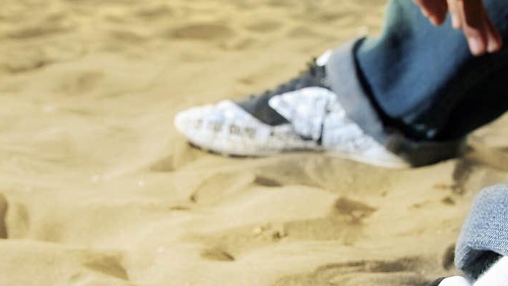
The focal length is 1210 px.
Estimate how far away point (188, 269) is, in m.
1.076
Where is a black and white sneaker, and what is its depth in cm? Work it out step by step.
Position in the image: (284, 123)
Opposite edges: (174, 120), (405, 162)
Size in pixels = sqrt((405 - 174)^2 + (162 - 120)^2) = 235 px
Actual size: about 25.6 cm
Distance from the camera = focal length * actual size / size in pixels = 1210 * 25.6 / 235 = 131.8 cm
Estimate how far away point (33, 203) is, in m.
1.232
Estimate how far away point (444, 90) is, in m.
1.195
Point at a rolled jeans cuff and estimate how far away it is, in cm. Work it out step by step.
Position in the image: (373, 117)
Opposite edges: (325, 63), (434, 163)
Size in pixels = sqrt((434 - 325)^2 + (163 - 63)^2) = 148 px
Actual size: about 15.3 cm
Distance from the camera = focal length * actual size / size in pixels = 1210 * 15.3 / 148 = 125.1 cm
